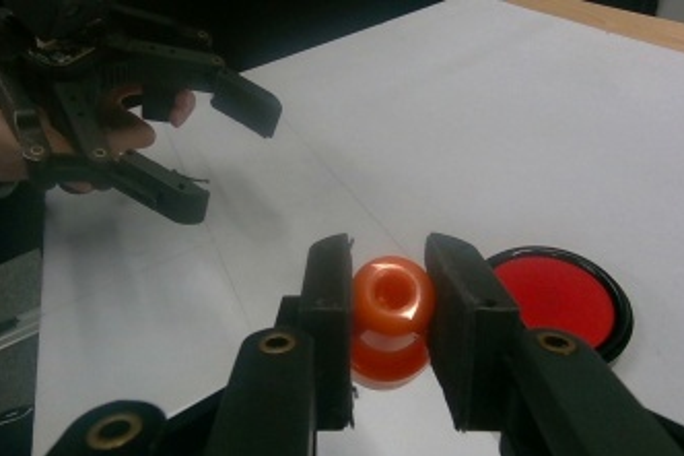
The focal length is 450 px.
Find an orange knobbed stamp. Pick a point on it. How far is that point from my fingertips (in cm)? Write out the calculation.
Where the fingertips would meet: pixel (384, 281), depth ≈ 11.2 cm
Orange knobbed stamp: pixel (388, 318), depth ≈ 9.2 cm
Forward = object depth - fingertip depth = 9.2 - 11.2 = -2.0 cm
Right of the fingertips ≈ -0.1 cm
Down from the fingertips ≈ 0.6 cm
Distance = sqrt(forward^2 + right^2 + down^2) = sqrt((-2.0)^2 + (-0.1)^2 + 0.6^2) = 2.1 cm
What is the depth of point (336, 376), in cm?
7.7
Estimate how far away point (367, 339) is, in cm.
9.5
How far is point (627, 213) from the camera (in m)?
0.24
